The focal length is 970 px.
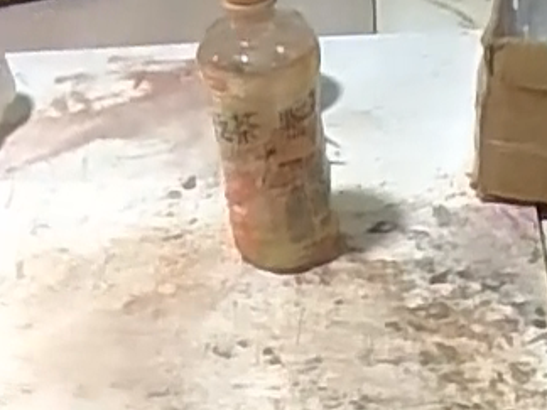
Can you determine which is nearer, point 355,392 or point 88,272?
point 355,392

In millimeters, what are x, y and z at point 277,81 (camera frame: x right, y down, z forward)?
(3, -75, 591)

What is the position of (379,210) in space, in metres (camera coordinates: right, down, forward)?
(0.077, 0.004, 0.711)

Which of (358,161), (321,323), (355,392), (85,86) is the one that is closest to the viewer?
(355,392)

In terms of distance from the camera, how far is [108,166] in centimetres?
83.1

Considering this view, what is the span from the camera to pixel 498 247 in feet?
2.157

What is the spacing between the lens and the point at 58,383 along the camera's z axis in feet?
1.949

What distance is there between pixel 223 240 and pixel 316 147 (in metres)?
0.137

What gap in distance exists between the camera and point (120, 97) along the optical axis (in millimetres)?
958

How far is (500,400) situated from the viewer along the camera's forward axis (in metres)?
0.537

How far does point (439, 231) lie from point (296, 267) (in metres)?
0.105

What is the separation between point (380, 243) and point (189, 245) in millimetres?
141

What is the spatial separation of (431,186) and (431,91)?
0.513 feet

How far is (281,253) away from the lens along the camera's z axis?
65.7 centimetres

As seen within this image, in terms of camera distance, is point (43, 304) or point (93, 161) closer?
point (43, 304)

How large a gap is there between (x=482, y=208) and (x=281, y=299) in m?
0.167

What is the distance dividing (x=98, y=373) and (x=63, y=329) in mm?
57

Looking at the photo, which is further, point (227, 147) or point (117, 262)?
point (117, 262)

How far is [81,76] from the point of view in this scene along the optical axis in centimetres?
99.2

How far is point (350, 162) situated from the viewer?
78.4cm

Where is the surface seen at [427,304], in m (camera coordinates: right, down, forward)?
(0.098, 0.063, 0.617)

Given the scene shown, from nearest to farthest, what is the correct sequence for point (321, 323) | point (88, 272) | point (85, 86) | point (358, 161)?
point (321, 323) < point (88, 272) < point (358, 161) < point (85, 86)

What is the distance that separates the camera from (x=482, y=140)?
668 mm
